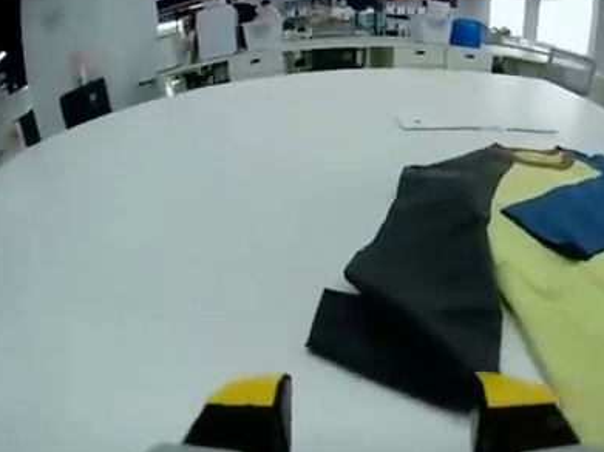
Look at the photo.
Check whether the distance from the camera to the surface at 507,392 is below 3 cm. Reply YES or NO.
NO
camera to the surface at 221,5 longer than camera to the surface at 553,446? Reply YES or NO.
YES
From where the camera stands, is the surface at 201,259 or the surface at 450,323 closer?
the surface at 450,323
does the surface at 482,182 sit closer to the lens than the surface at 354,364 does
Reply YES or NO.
NO
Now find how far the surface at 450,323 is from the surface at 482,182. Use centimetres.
20.4 cm
